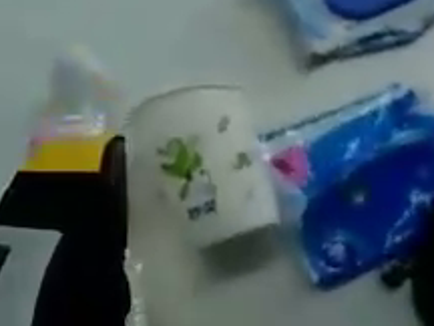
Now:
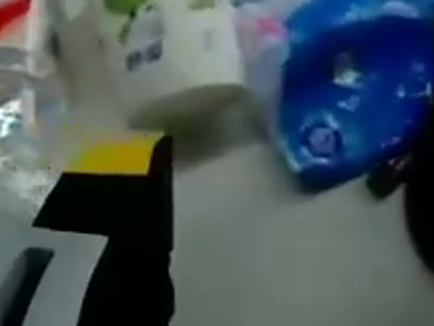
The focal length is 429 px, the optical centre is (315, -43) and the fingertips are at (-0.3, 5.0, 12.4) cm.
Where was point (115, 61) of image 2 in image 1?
[177, 211]
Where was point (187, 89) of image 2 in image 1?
[238, 233]
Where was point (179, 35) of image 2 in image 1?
[227, 191]
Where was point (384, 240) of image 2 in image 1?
[395, 323]
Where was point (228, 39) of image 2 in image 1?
[264, 188]
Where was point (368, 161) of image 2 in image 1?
[377, 267]
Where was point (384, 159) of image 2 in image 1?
[391, 264]
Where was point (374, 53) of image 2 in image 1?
[383, 175]
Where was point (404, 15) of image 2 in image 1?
[410, 142]
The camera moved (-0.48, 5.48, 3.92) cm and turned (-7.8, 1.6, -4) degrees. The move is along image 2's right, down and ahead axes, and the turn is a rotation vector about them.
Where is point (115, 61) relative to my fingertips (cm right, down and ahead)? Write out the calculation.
Same point in image 1: (177, 211)
Lens distortion: too large to triangulate
Estimated depth ≈ 14.6 cm
Right of the camera ≈ -7.6 cm
Down from the camera ≈ 3.9 cm
Offset = (right, down, depth) - fingertips = (-7.6, 3.9, 14.6) - (-0.3, 5.0, 12.4) = (-7.3, -1.1, 2.2) cm
Between the fingers? no
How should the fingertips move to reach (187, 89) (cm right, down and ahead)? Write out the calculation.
Same point in image 1: (238, 233)
Lens distortion: too large to triangulate
Estimated depth ≈ 14.3 cm
Right of the camera ≈ -4.6 cm
Down from the camera ≈ 4.7 cm
Offset = (right, down, depth) - fingertips = (-4.6, 4.7, 14.3) - (-0.3, 5.0, 12.4) = (-4.3, -0.3, 1.9) cm
Between the fingers? no
